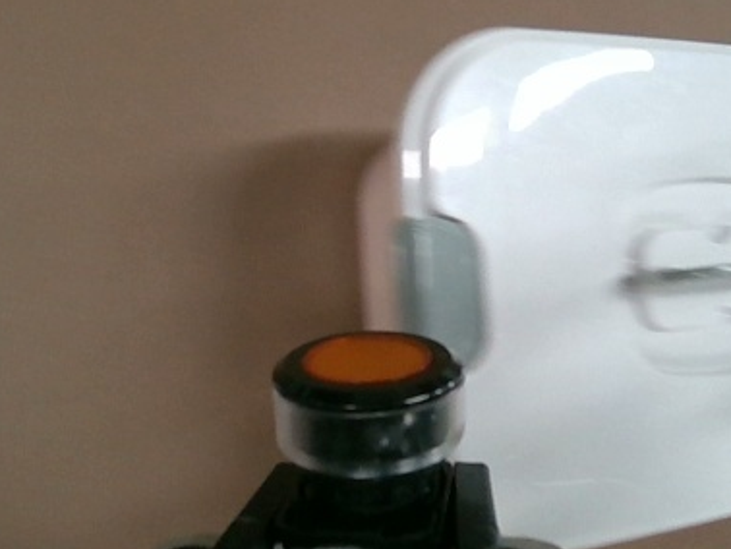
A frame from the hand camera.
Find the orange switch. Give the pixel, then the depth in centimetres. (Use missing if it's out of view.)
(368,443), 12.6 centimetres
